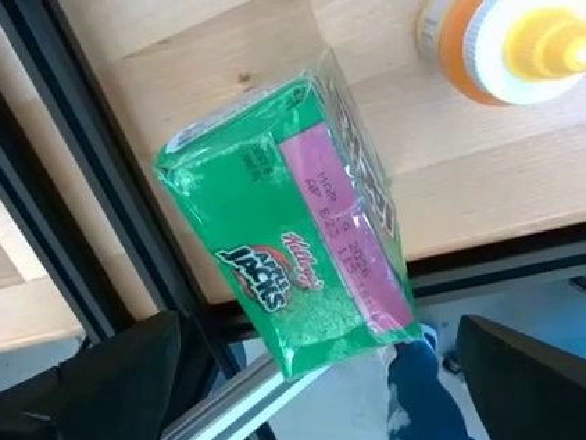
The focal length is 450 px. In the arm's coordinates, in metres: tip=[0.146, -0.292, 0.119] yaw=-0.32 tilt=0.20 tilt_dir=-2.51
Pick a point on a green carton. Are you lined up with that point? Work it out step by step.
Green carton: pixel (292, 238)
Spot straight below the gripper: (317, 321)
Error right in the picture: about -0.007 m
Error up in the picture: about 0.023 m
Picture right, in the arm's axes = (cos(yaw), sin(yaw)) = (cos(-0.32), sin(-0.32)) = (0.949, -0.315)
Picture up, in the arm's axes = (-sin(yaw), cos(yaw)) = (0.315, 0.949)
Move = error right * picture right + error up * picture up = -0.007 * (0.949, -0.315) + 0.023 * (0.315, 0.949) = (0.001, 0.024) m
Target = tip + move = (0.146, -0.292) + (0.001, 0.024) = (0.147, -0.268) m
Length of the move = sqrt(0.001^2 + 0.024^2) = 0.024 m
Lined up (within 0.02 m)? 0.024 >= 0.02, so no
